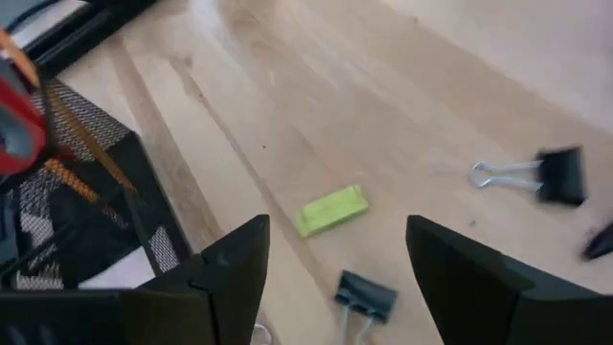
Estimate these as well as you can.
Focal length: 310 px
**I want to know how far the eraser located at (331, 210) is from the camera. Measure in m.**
0.209 metres

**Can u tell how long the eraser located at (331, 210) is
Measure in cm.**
5.2 centimetres

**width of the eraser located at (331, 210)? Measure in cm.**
2.1 centimetres

